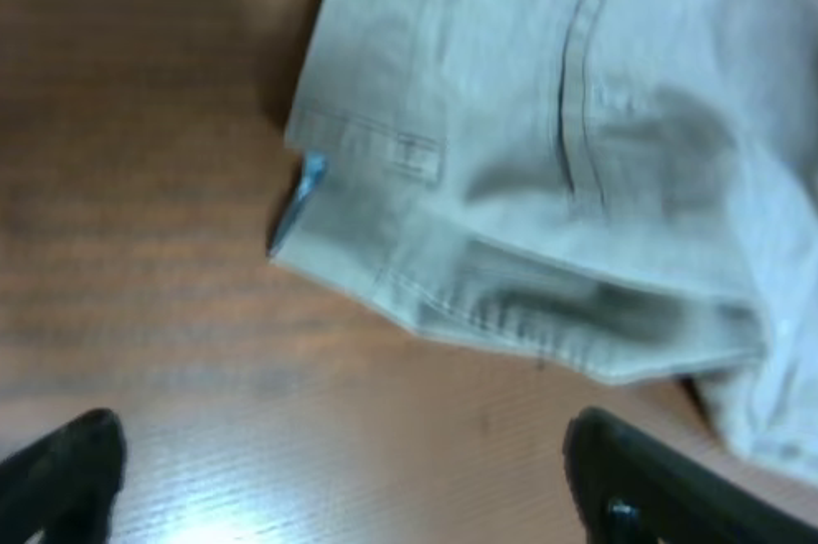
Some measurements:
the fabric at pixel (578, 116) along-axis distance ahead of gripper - 159 mm
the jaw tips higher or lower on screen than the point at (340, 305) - lower
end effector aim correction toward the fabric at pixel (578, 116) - 98 mm right, then 22 mm up
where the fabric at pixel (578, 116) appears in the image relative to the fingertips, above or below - above
